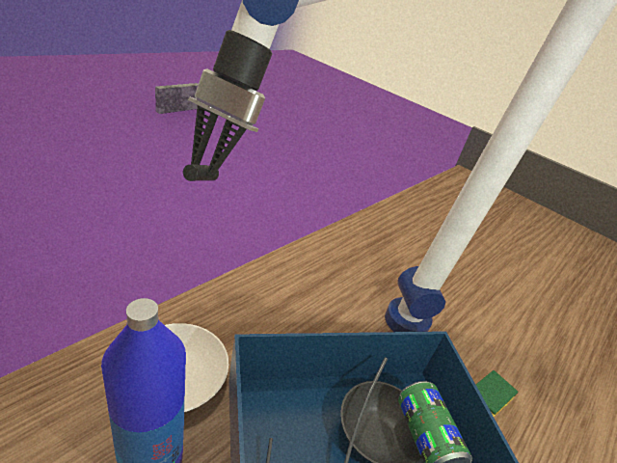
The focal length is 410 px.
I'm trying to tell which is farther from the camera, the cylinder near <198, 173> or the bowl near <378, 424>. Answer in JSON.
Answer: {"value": "bowl"}
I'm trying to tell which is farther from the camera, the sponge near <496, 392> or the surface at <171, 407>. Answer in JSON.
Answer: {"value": "sponge near <496, 392>"}
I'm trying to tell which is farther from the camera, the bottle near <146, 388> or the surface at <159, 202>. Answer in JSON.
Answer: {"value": "surface at <159, 202>"}
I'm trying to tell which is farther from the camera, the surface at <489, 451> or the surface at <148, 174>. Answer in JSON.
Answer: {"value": "surface at <148, 174>"}
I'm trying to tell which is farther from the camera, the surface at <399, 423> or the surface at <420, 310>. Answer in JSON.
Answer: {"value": "surface at <420, 310>"}
